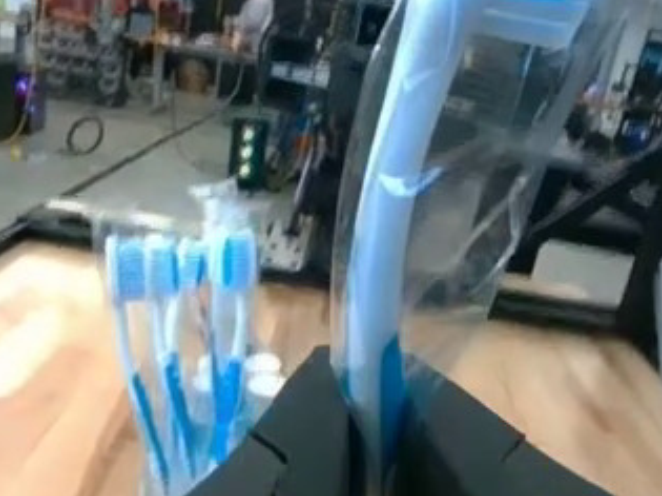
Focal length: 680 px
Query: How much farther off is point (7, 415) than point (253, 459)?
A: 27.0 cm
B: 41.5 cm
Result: B: 41.5 cm
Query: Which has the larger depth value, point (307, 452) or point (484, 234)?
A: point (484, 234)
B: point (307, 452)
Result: A: point (484, 234)
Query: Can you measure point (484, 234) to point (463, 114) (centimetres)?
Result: 1.8 cm
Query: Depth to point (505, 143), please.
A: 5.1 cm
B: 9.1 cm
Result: B: 9.1 cm
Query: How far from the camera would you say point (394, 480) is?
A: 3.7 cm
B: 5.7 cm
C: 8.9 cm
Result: C: 8.9 cm
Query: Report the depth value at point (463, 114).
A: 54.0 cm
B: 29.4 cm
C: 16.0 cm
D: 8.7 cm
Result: D: 8.7 cm
